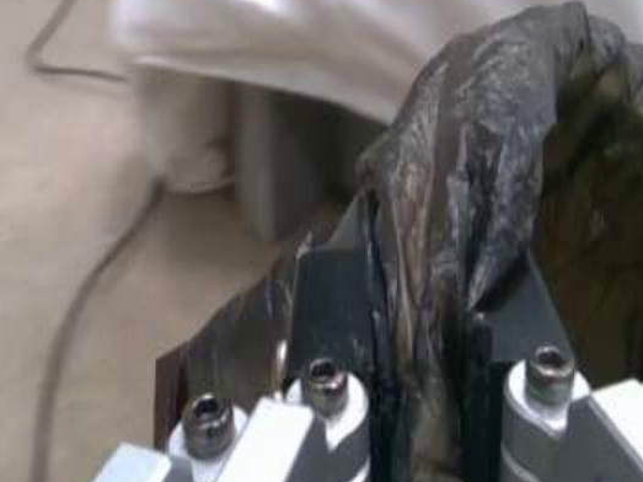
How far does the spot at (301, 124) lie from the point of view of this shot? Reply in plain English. Looks like 29 inches.
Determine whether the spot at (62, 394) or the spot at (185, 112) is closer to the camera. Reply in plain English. The spot at (62, 394).
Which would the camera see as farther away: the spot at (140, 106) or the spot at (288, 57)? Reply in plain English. The more distant is the spot at (140, 106).
